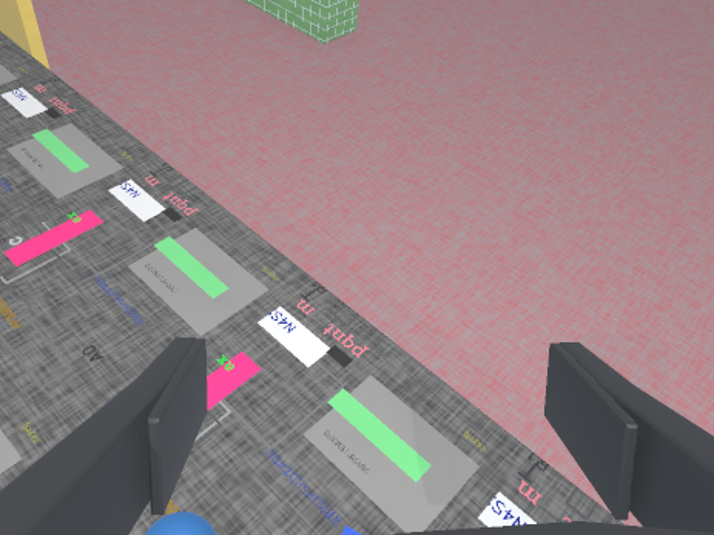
Let me know the depth of the spot at pixel (241, 434). Reply in plain English.
The camera's distance to the spot at pixel (241, 434) comes out to 1.4 feet.
camera to the spot at pixel (40, 3) distance pls
Reply in plain English.
The z-distance from the camera to the spot at pixel (40, 3) is 7.4 feet.
Let me know the depth of the spot at pixel (435, 432). Reply in plain English.
The camera sees the spot at pixel (435, 432) at a depth of 1.4 feet.
checking depth order, the spot at pixel (529, 440) or the spot at pixel (532, 304) nearer the camera? Reply in plain English.
Between the spot at pixel (529, 440) and the spot at pixel (532, 304), the one closer to the camera is the spot at pixel (529, 440).
the depth at the spot at pixel (373, 37)? Reply in plain English.
As far as I can tell, the spot at pixel (373, 37) is 7.5 feet from the camera.
Estimate the distance between the camera and the spot at pixel (253, 60). Reply in plain English.
The spot at pixel (253, 60) appears at a camera distance of 6.9 feet.
